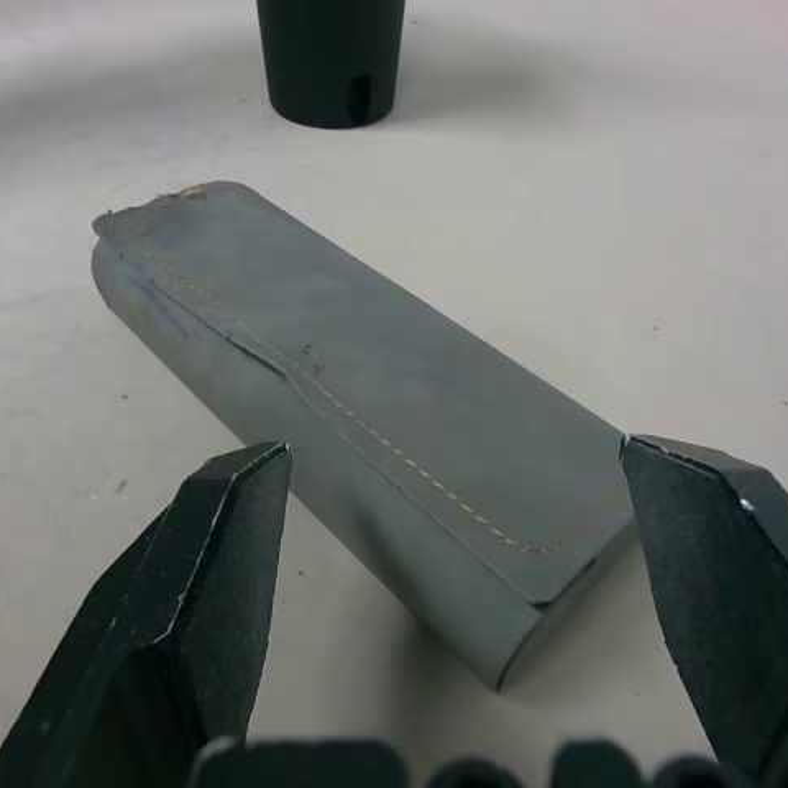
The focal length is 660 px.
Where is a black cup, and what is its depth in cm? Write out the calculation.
Position in the image: (330, 50)
Opposite edges: (265, 64), (396, 64)
Size in the image = 396 - 265 = 131 px
Actual size ≈ 5.0 cm
Depth = focal length * actual size / size in the image = 660 * 5.0 / 131 = 25.2 cm
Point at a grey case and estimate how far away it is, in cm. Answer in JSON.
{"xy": [473, 485], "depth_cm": 11.0}
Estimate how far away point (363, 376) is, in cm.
12.9
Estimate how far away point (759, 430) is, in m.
0.16
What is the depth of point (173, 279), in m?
0.15
